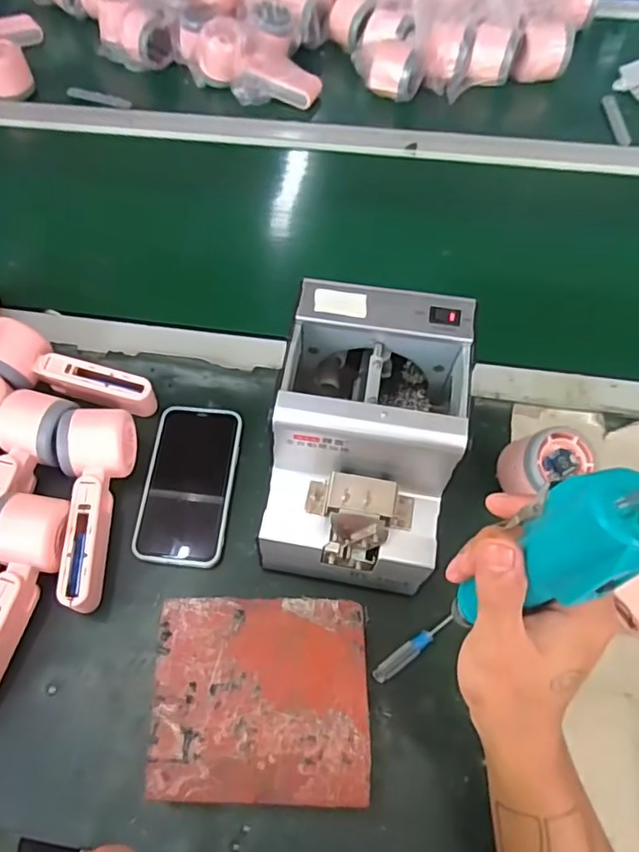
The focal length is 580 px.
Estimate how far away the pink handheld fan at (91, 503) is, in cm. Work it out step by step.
Edges: (102, 409), (90, 613)
True span ≈ 16.8 cm
Span in pixels = √((102 - 90)² + (613 - 409)²) = 204 px
Depth = focal length · true span / span in pixels = 580 · 16.8 / 204 = 47.8 cm
